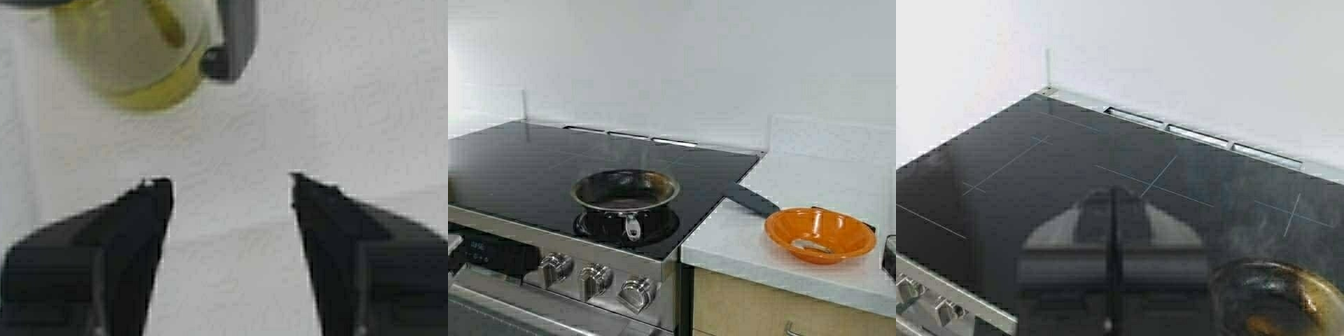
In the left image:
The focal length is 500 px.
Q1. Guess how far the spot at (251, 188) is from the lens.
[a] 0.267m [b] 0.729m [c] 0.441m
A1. a

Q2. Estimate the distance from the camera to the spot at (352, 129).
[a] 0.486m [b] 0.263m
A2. b

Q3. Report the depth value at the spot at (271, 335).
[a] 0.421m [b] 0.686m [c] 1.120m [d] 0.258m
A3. d

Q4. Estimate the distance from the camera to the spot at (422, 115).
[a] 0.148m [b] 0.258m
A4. b

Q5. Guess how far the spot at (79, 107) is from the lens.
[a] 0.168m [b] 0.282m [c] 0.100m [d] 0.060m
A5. b

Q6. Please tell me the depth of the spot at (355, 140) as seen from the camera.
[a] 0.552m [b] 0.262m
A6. b

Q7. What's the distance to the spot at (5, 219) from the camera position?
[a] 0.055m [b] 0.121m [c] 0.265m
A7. c

